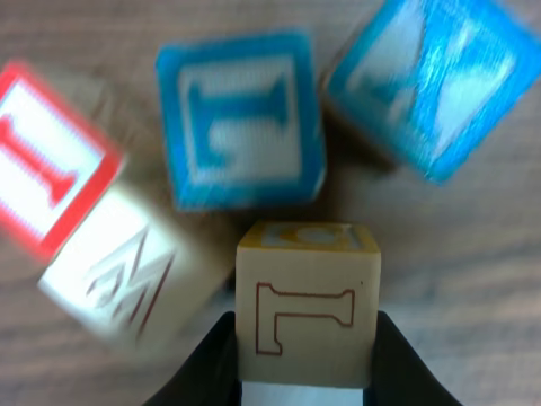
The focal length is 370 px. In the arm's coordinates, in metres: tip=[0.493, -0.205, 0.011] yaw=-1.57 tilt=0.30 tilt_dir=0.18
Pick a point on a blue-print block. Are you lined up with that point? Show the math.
Blue-print block: at (241, 107)
Going straight down, the gripper lands at: (295, 333)
Gap right in the image ≈ -0.010 m
Gap up in the image ≈ 0.055 m
Image right, in the arm's axes = (cos(yaw), sin(yaw)) = (cos(-1.57), sin(-1.57)) = (0.001, -1.000)
Image up, in the arm's axes = (-sin(yaw), cos(yaw)) = (1.000, 0.001)
Move = gap right · image right + gap up · image up = -0.010 · (0.001, -1.000) + 0.055 · (1.000, 0.001) = (0.055, 0.010) m
New position = tip + move = (0.493, -0.205) + (0.055, 0.010) = (0.548, -0.195) m
Length of the move = √(0.055² + 0.010²) = 0.056 m
Lined up (within 0.02 m)? 0.056 ≥ 0.02, so no
